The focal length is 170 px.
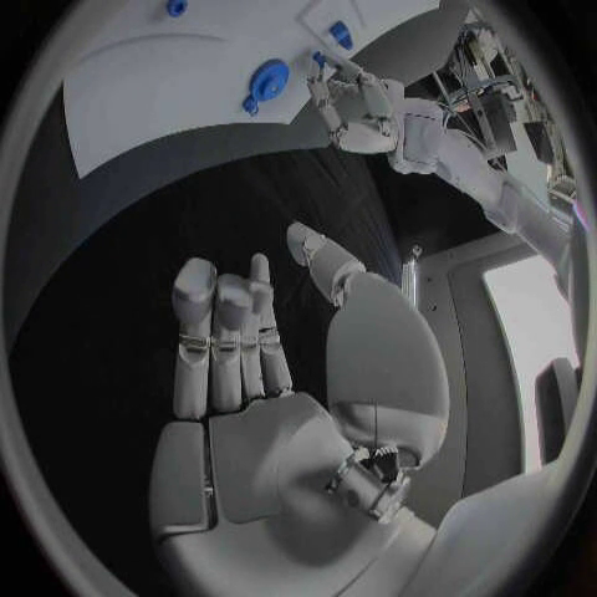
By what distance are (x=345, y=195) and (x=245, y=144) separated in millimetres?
1377

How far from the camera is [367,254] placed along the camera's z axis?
5.489 feet

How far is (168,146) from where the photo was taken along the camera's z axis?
0.151 m

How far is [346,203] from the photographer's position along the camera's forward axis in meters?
1.426

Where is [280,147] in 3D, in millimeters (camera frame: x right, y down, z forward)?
(-40, -358, 420)

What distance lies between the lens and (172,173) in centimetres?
20.2

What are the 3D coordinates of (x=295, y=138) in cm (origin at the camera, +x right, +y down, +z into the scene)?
(0.4, -39.0, 42.3)

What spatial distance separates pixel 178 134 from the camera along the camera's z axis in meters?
0.149

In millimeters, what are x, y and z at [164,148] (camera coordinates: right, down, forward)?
(-174, -161, 149)

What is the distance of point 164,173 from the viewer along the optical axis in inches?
7.37

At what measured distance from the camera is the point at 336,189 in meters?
1.329

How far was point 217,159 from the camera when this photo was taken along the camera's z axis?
270mm

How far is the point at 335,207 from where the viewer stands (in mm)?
1275
